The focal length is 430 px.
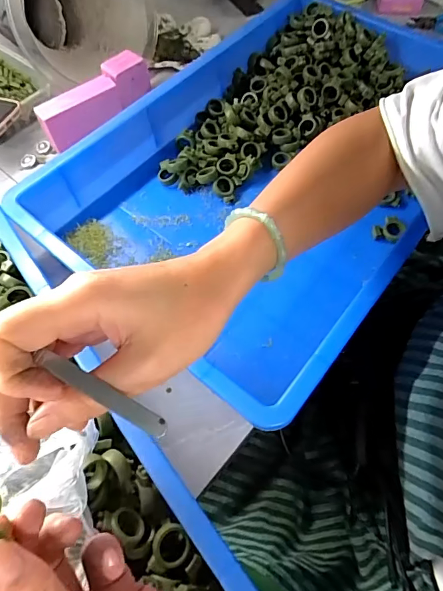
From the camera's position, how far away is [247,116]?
564 millimetres

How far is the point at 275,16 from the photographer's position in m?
0.620

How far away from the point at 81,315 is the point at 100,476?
178 mm

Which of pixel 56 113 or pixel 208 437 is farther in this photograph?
pixel 56 113

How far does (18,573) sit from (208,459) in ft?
0.777

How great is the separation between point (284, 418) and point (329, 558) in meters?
0.257

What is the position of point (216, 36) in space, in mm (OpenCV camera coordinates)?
(-8, -450, 717)

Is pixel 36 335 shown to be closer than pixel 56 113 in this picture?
Yes

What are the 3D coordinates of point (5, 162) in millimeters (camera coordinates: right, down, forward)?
(-304, -188, 604)

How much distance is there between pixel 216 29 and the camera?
2.366ft

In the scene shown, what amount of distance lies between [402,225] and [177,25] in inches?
21.46

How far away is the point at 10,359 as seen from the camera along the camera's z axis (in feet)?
0.635

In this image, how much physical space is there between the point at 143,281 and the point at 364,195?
206 millimetres

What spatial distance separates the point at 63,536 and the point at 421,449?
10.84 inches

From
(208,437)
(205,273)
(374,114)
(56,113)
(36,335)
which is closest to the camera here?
(36,335)

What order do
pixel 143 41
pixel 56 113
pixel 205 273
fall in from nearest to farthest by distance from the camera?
pixel 205 273, pixel 56 113, pixel 143 41

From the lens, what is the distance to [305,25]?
24.50 inches

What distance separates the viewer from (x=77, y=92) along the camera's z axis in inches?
21.73

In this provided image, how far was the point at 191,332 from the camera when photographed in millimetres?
221

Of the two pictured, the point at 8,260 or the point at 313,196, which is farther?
the point at 8,260

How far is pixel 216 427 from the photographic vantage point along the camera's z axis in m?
0.418

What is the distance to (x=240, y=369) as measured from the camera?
0.429 meters

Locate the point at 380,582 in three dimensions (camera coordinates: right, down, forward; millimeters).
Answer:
(169, 302, 473)
